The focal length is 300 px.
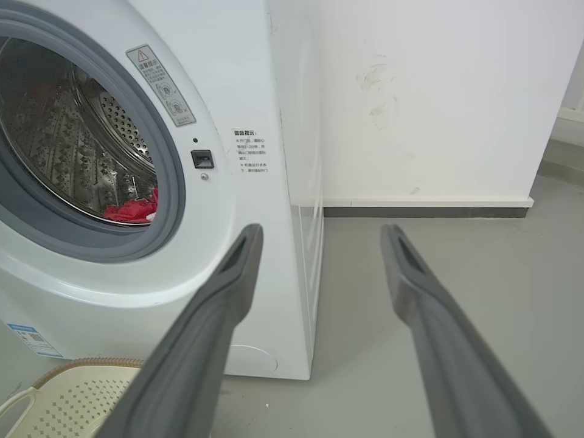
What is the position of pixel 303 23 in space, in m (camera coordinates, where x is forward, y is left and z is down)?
(0.440, -0.017, -0.291)

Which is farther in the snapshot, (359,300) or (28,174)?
(359,300)

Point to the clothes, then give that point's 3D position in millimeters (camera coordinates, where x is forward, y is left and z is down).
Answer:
[133,209], at (567, 286, -18)

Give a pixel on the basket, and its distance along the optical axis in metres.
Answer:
(69, 395), 0.538 metres

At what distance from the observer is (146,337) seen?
1.837 ft

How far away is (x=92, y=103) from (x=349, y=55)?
0.646 metres

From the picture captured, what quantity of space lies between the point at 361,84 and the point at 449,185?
1.387 feet

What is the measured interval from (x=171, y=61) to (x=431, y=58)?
69.8cm

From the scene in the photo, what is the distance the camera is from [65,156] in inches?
26.37

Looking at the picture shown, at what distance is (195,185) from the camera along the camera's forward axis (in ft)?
1.239

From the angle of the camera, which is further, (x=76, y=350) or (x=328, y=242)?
(x=328, y=242)

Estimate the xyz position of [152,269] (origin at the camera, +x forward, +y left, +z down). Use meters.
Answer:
(0.479, 0.213, 0.076)

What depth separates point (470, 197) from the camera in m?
0.928

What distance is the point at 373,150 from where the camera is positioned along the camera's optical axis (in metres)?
0.901

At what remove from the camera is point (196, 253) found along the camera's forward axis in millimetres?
445

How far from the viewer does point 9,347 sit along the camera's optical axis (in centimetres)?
73.0

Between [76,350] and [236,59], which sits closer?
[236,59]

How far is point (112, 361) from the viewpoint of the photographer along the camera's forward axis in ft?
1.712

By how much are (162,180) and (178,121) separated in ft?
0.264
